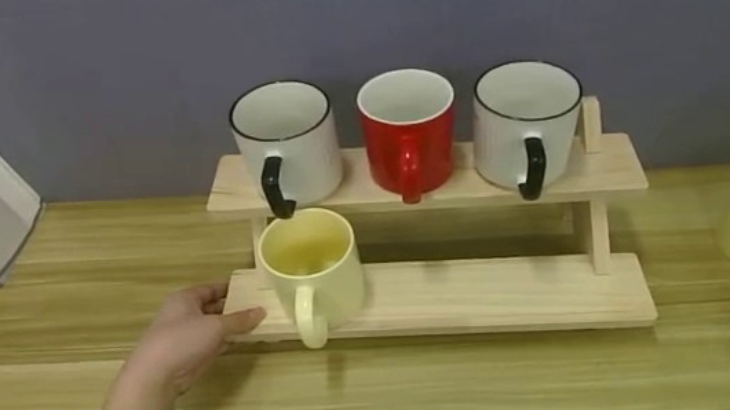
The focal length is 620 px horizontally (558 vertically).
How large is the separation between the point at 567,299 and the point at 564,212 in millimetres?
144

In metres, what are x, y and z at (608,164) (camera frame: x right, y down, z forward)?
(0.221, -0.042, 0.553)

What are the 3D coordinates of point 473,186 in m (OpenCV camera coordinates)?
(0.098, -0.018, 0.551)

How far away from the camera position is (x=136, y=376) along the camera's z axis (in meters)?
0.479

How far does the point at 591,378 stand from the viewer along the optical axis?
55.2cm

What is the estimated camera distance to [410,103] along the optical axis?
19.73 inches

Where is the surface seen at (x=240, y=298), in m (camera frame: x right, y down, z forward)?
(-0.118, 0.098, 0.602)

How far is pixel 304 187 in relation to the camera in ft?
1.763

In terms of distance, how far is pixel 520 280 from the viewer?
576mm

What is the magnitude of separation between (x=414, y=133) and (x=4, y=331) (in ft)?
1.597

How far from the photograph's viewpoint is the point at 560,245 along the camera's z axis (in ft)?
2.161

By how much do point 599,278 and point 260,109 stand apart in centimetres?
34.8

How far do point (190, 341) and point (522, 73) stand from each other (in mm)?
370

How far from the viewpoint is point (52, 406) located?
23.34 inches

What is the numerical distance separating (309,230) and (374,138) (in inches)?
4.02

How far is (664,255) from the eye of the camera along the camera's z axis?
0.633 meters

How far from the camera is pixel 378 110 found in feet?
1.653
